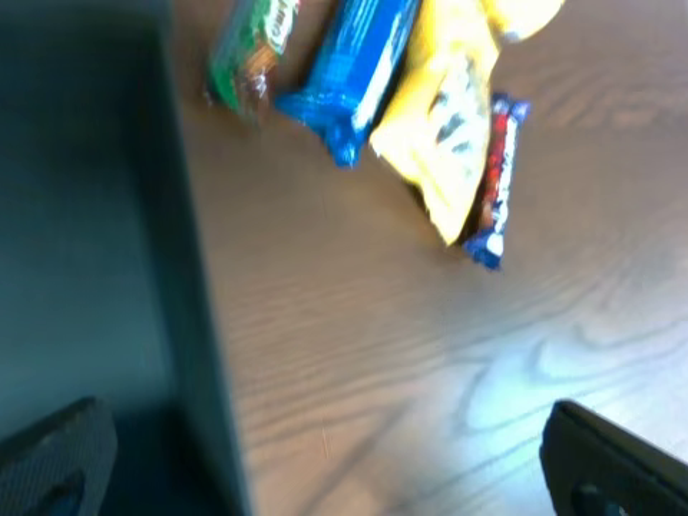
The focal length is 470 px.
**Is the spot at (346,155) in front of the spot at (113,490), as seen from the camera?**
No.

**Is the spot at (403,359) in front of the spot at (55,244), as seen from the camera?**
No.

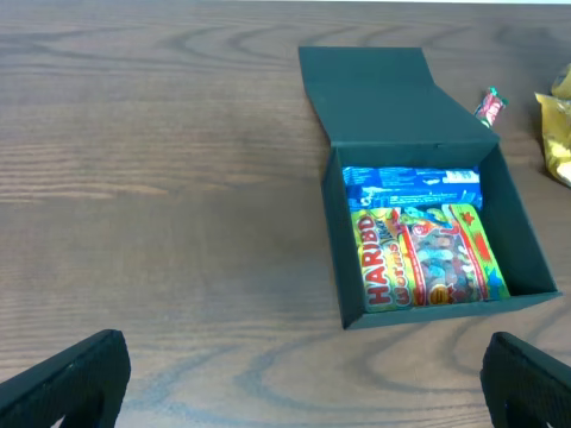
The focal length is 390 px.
**Is the spot at (79,102) in front of the spot at (44,350), as seen from the camera?**
No.

**Is the spot at (74,375) in front of the spot at (17,335), as seen from the camera?**
Yes.

